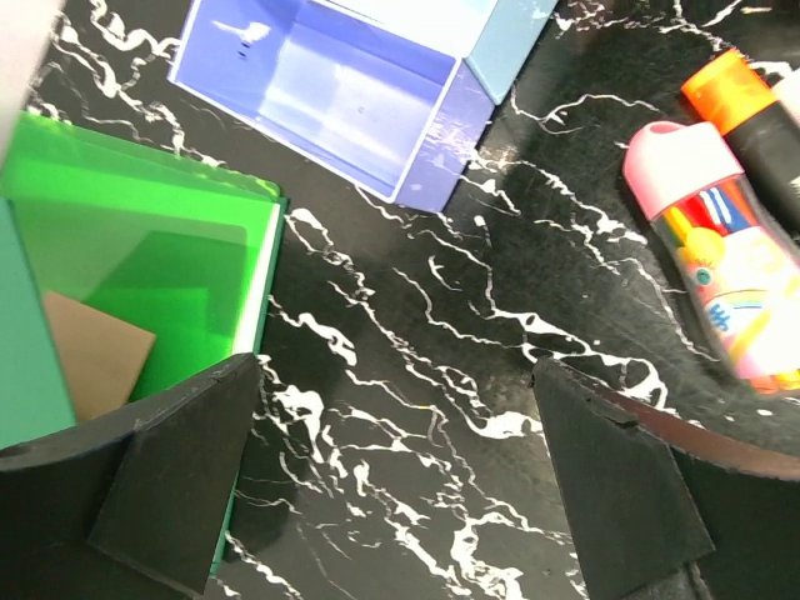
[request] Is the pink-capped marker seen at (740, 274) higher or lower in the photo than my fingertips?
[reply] higher
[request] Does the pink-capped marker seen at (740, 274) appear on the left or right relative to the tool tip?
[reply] right
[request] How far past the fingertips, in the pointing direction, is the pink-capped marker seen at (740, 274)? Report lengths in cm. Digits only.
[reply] 6
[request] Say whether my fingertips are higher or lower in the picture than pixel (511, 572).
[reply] higher
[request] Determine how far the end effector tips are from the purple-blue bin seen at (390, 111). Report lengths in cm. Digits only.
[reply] 21
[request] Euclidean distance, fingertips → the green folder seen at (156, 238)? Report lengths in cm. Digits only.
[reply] 32
